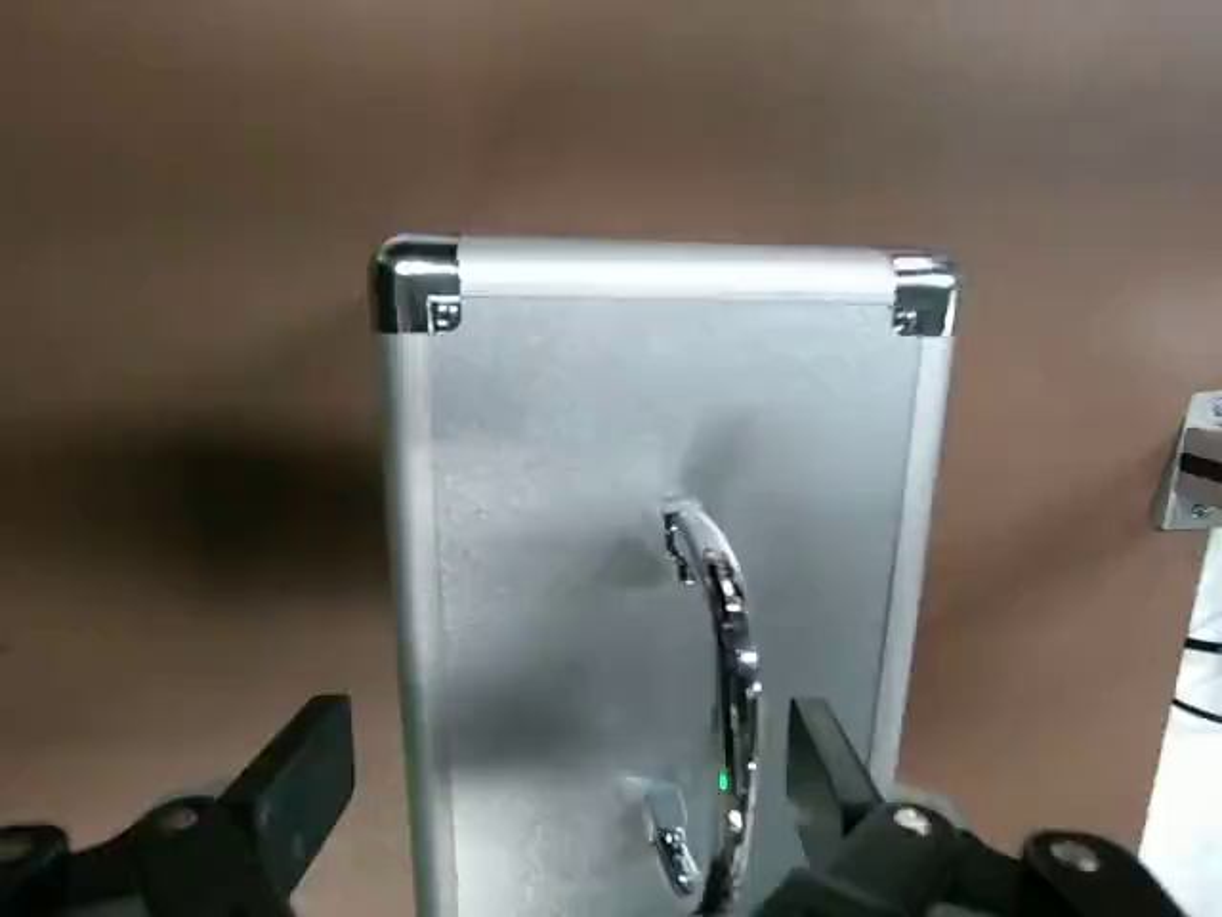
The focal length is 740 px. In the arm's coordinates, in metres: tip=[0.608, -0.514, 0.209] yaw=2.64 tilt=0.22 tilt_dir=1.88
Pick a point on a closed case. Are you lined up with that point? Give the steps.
Closed case: pixel (554, 574)
Where the gripper would land: (557, 601)
Gap right in the image ≈ 0.000 m
Gap up in the image ≈ 0.008 m
Image right, in the arm's axes = (cos(yaw), sin(yaw)) = (cos(2.64), sin(2.64)) = (-0.877, 0.481)
Image up, in the arm's axes = (-sin(yaw), cos(yaw)) = (-0.481, -0.877)
Move = gap right × image right + gap up × image up = 0.000 × (-0.877, 0.481) + 0.008 × (-0.481, -0.877) = (-0.004, -0.007) m
Target = tip + move = (0.608, -0.514) + (-0.004, -0.007) = (0.604, -0.521) m
Length of the move = √((-0.004)² + (-0.007)²) = 0.008 m
Lined up (within 0.02 m)? 0.008 < 0.02, so yes
